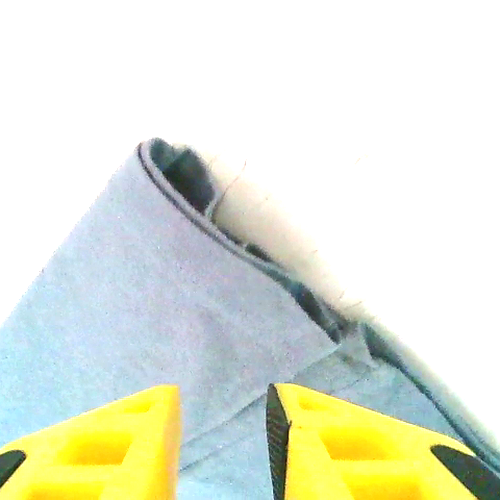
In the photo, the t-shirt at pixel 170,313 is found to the left of the gripper.
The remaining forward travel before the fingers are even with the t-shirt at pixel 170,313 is 5.6 cm.
